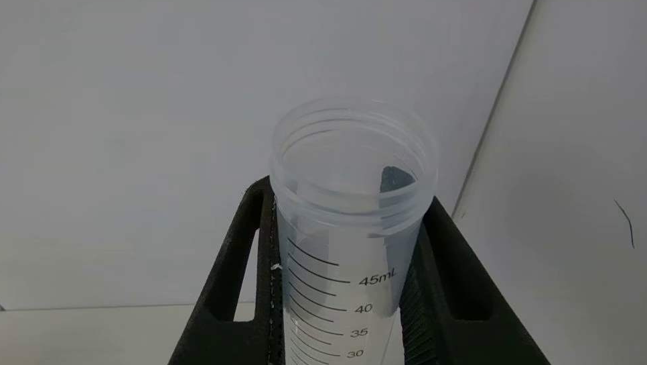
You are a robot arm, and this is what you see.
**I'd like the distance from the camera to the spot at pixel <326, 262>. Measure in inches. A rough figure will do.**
5in

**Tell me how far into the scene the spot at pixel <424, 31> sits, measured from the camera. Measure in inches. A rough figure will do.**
10in

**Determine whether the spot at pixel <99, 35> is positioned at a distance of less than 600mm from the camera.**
yes

